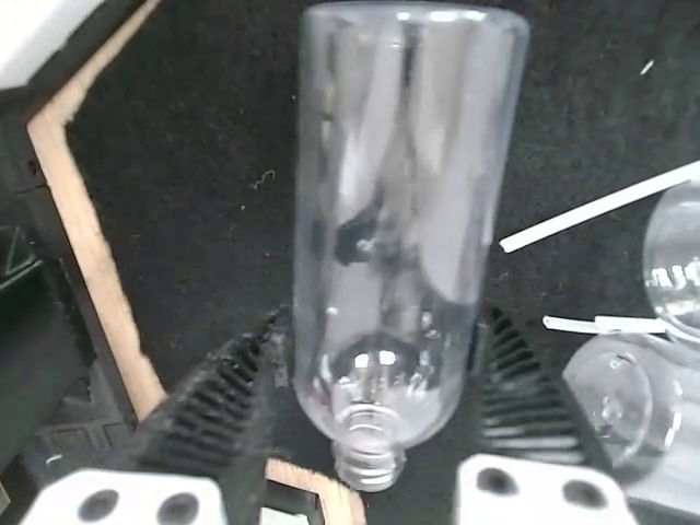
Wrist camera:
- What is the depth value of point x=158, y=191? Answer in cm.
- It's roughly 14.6 centimetres from the lens.
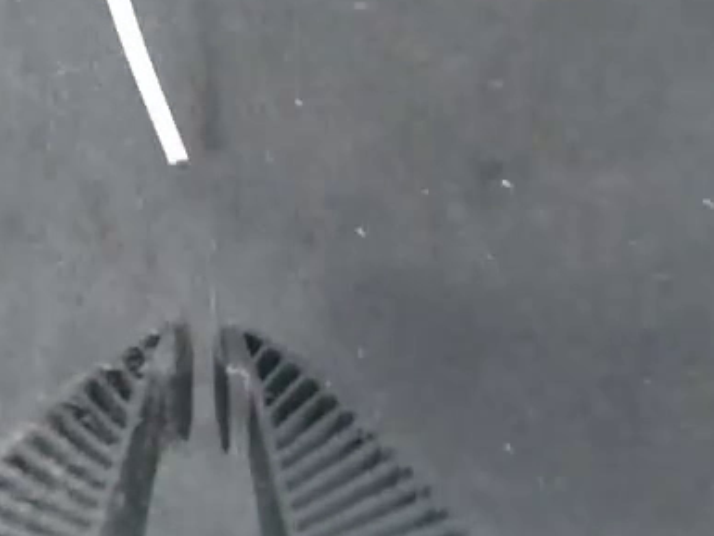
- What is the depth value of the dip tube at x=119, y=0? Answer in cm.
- It's roughly 13.8 centimetres from the lens.
